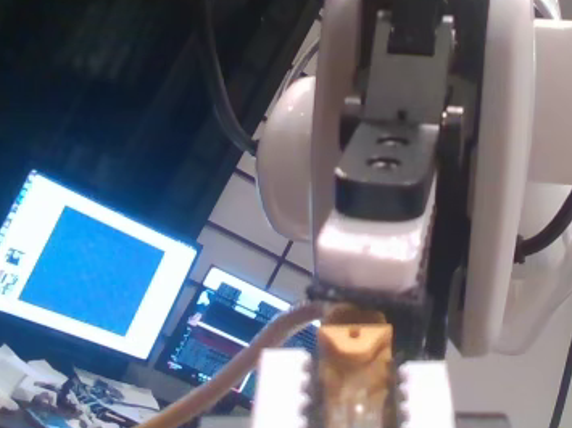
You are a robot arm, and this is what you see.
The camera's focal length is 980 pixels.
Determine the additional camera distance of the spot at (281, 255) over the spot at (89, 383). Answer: Just about 0.76 m.
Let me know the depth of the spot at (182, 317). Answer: Maybe 2.32 m.
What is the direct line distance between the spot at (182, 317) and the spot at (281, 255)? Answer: Roughly 0.47 m in a straight line.
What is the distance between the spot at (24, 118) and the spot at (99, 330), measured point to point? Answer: About 0.70 m.
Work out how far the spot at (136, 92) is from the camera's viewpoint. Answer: Maybe 2.59 m.
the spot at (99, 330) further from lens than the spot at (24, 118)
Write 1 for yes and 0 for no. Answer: 0
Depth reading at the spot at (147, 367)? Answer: Roughly 2.20 m.
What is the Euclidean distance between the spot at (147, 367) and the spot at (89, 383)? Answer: The distance is about 0.25 m.
